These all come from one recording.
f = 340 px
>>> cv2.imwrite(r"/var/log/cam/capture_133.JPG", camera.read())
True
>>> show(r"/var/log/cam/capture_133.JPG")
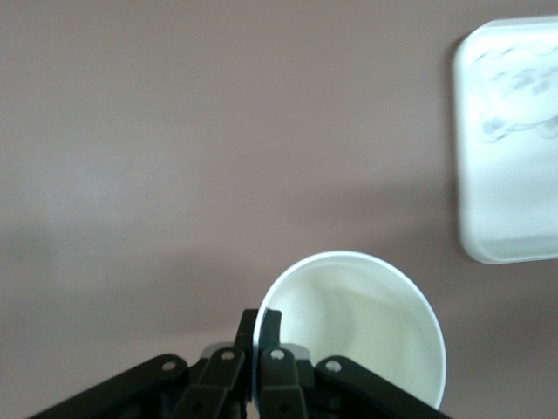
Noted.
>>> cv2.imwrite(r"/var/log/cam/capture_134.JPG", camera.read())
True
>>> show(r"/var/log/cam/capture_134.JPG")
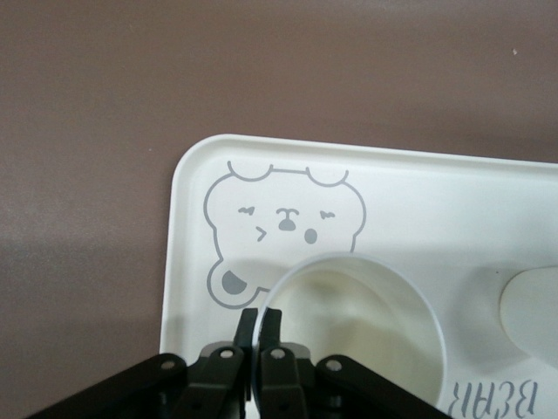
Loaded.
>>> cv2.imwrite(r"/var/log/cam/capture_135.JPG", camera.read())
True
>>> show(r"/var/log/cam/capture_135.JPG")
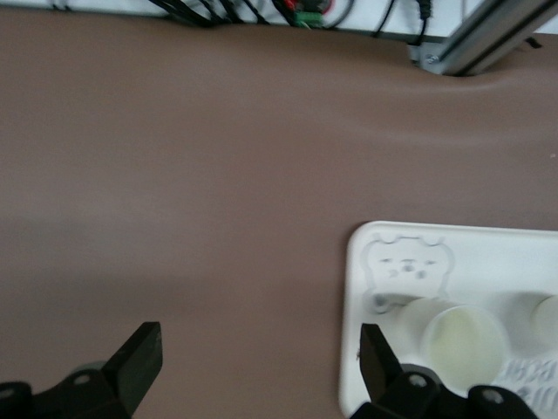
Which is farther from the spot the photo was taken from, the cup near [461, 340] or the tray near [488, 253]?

The tray.

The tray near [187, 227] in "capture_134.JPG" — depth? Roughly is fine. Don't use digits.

Two hundred three millimetres.

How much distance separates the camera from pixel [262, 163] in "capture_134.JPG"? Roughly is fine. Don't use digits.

Two hundred thirteen millimetres.

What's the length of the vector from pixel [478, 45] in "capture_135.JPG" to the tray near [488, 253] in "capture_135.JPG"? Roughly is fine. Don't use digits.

Two hundred twenty-three millimetres.

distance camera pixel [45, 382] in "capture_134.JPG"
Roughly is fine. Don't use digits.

One hundred eighty-six millimetres.

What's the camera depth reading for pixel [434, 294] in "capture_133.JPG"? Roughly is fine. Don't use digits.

Three hundred thirty-three millimetres.

